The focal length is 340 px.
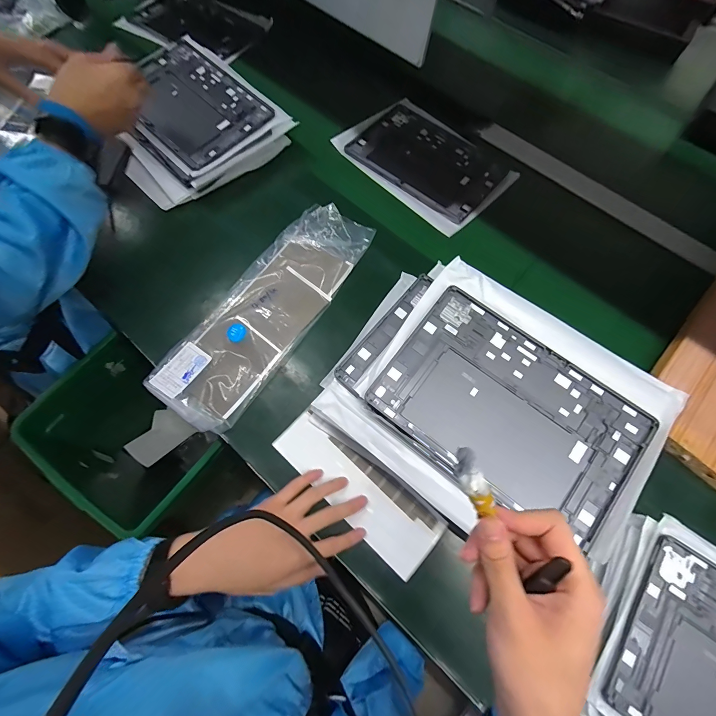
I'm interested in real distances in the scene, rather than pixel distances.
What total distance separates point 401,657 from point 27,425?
70.7 centimetres

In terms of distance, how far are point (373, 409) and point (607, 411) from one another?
9.60 inches

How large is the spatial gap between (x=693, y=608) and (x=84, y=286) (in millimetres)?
810

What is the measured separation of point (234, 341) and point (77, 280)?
0.241m

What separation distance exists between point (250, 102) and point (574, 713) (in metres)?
0.783

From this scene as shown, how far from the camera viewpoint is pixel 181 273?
60.0cm

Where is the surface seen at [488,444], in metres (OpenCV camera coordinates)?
(0.135, 0.089, 0.352)

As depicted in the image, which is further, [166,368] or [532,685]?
[166,368]

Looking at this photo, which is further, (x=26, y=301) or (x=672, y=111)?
(x=672, y=111)

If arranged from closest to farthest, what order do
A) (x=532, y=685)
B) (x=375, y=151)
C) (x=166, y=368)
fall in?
1. (x=532, y=685)
2. (x=166, y=368)
3. (x=375, y=151)

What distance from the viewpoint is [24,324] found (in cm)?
52.9

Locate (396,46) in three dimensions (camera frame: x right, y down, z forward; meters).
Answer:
(0.065, -0.528, 0.579)

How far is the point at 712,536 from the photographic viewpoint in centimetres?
40.7

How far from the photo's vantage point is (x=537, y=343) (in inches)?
14.79

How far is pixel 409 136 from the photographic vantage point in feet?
2.081

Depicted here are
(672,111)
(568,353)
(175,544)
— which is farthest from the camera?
(672,111)

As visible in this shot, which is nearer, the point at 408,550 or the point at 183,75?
the point at 408,550

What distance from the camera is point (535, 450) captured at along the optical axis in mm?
350

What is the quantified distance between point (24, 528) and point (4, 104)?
76.2cm

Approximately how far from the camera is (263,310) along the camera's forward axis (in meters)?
0.470

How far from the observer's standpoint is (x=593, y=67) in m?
0.863

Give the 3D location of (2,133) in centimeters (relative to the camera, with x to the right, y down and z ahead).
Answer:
(-64.6, -40.8, 61.9)

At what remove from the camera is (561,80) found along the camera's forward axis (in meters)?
0.911
